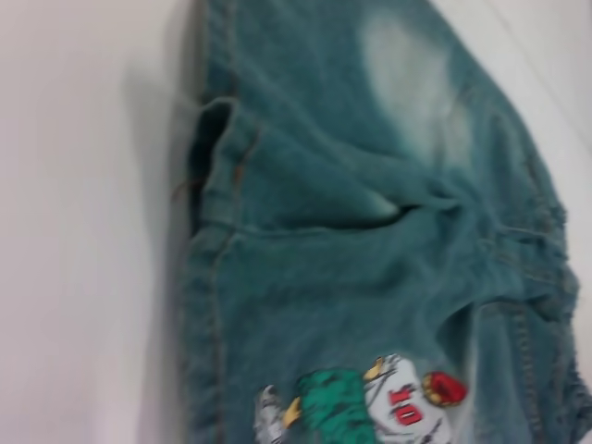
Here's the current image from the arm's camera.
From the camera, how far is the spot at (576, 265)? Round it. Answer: Maybe 68 cm.
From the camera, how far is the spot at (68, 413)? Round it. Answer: Maybe 18 cm.
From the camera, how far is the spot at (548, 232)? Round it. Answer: Maybe 51 cm.
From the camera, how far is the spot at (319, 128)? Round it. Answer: Maybe 31 cm.
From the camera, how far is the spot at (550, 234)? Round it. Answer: Maybe 52 cm.
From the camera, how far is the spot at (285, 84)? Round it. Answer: Maybe 29 cm.
